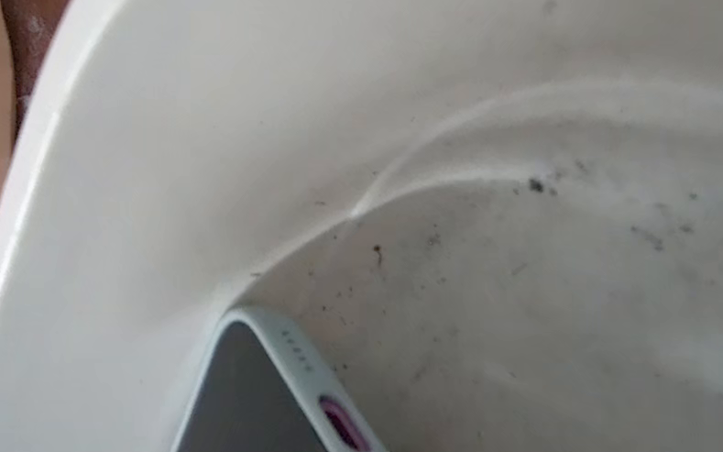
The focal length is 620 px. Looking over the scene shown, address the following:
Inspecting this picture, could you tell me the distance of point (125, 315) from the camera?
0.11 metres

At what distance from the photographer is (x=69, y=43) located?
2.86 inches

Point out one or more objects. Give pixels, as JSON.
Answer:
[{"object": "storage box", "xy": [159, 58]}]

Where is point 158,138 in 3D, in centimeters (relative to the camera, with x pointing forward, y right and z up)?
(8.6, -3.0, 1.2)

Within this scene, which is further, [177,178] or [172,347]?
[172,347]

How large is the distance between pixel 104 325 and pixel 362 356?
0.195ft

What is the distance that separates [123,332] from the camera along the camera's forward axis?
0.371 ft

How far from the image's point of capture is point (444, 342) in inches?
5.24

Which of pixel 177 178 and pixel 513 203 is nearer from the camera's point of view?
pixel 177 178

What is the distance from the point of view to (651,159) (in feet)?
0.34

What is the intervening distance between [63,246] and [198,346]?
4.5 centimetres

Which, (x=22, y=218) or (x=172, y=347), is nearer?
(x=22, y=218)

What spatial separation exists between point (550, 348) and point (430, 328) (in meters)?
0.02

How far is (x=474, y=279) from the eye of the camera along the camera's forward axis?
0.13 meters

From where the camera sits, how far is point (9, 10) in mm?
261

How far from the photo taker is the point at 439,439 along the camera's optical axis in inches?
5.35

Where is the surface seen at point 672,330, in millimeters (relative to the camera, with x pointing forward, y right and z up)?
(109, 47, -14)

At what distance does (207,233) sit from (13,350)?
0.124 feet
